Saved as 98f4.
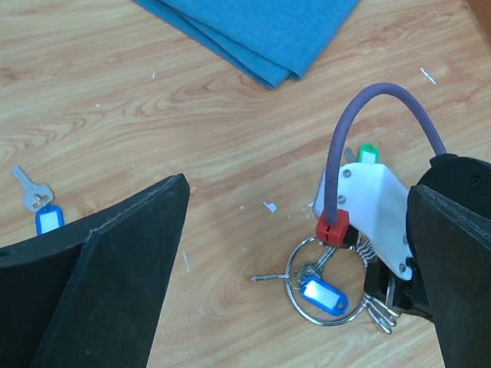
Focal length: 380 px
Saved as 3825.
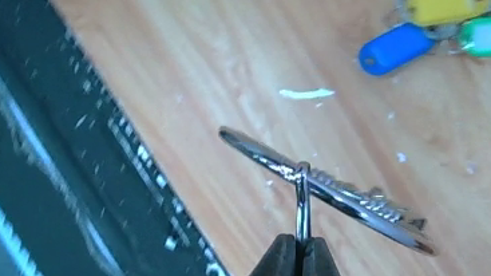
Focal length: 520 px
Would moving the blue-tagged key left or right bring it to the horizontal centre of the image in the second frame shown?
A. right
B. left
B
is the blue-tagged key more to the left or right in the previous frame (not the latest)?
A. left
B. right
B
